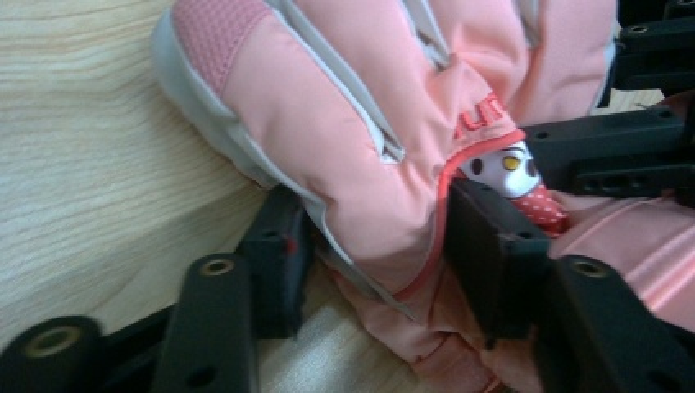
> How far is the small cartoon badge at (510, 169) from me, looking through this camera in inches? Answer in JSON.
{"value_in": 3.4}
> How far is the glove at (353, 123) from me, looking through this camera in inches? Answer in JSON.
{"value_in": 3.1}
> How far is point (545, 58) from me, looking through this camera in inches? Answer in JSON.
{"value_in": 3.8}
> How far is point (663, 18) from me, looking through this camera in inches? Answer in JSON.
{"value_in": 4.9}
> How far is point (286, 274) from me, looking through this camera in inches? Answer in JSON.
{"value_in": 2.8}
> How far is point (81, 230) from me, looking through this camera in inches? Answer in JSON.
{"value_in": 3.4}
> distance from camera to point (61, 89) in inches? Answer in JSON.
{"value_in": 3.6}
